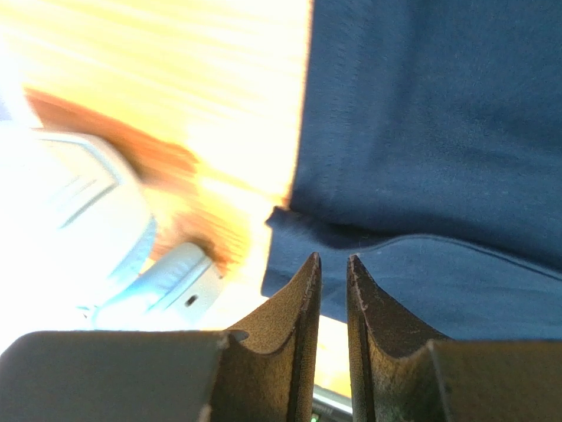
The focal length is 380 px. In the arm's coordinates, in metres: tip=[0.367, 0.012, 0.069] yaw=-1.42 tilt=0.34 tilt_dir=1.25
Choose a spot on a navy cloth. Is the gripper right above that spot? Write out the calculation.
Navy cloth: at (502, 129)
Going straight down, the gripper lands at: (369, 179)
Error right in the image ≈ 0.052 m
Error up in the image ≈ 0.038 m
Image right, in the arm's axes = (cos(yaw), sin(yaw)) = (cos(-1.42), sin(-1.42)) = (0.150, -0.989)
Image up, in the arm's axes = (-sin(yaw), cos(yaw)) = (0.989, 0.150)
Move = error right * image right + error up * image up = 0.052 * (0.150, -0.989) + 0.038 * (0.989, 0.150) = (0.045, -0.046) m
Target = tip + move = (0.367, 0.012) + (0.045, -0.046) = (0.412, -0.034) m
Distance to move = sqrt(0.045^2 + (-0.046)^2) = 0.064 m
Lined up (within 0.02 m)? 0.064 >= 0.02, so no
